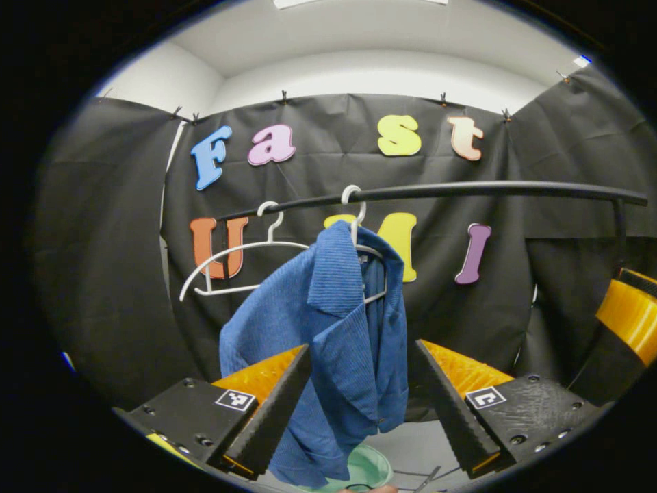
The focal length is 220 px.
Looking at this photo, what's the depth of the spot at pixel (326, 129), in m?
0.785 m
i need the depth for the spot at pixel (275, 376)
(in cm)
9.8 cm
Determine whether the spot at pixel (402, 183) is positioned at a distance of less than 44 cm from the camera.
no
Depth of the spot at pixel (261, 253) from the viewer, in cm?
81.9 cm
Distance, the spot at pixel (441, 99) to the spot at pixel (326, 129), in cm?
58.0 cm
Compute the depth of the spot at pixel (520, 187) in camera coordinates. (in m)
0.138 m
